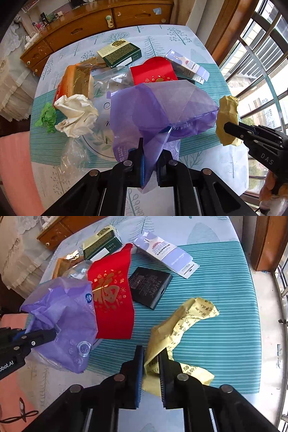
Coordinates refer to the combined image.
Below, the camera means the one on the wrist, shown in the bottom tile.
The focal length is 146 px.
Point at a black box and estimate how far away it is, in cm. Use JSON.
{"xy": [150, 287], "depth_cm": 21.2}
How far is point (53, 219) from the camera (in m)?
0.731
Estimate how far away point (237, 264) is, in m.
0.180
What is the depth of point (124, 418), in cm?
15.6
